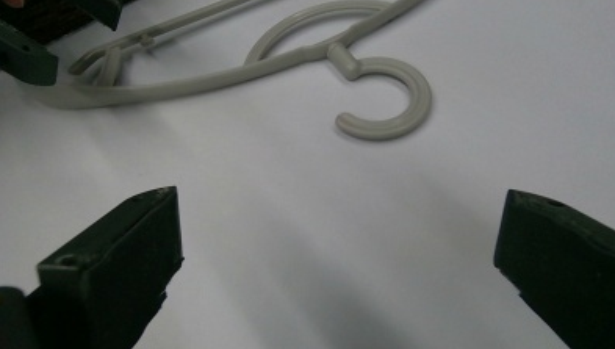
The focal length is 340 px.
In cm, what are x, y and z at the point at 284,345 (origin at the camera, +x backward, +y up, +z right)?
(-14.5, -7.3, -1.0)

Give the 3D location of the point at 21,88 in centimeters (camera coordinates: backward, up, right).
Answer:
(-27.0, 7.0, -23.2)

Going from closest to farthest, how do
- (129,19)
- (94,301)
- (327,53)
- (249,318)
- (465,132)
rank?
1. (94,301)
2. (249,318)
3. (465,132)
4. (327,53)
5. (129,19)

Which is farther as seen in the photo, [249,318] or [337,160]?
[337,160]

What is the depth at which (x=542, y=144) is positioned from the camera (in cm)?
18.4

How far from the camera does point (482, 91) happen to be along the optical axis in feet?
0.69

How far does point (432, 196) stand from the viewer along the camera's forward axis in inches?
6.88

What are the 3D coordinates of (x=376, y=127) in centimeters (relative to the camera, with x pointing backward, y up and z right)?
(-20.1, 2.8, 4.0)

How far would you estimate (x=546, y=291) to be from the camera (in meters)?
0.08

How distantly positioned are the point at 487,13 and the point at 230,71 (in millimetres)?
192

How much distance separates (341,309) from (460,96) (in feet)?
0.48

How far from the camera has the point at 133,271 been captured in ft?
0.22

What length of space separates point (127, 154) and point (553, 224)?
0.22m

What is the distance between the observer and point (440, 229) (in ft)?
0.54

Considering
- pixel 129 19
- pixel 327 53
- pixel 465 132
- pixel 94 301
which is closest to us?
pixel 94 301

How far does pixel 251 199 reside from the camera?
187mm

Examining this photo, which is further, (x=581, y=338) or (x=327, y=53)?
(x=327, y=53)

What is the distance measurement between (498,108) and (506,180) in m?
0.05

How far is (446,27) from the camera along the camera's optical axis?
246 millimetres

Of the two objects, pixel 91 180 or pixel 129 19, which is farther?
pixel 129 19

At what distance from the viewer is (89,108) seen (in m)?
0.24

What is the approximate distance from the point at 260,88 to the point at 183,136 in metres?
0.06
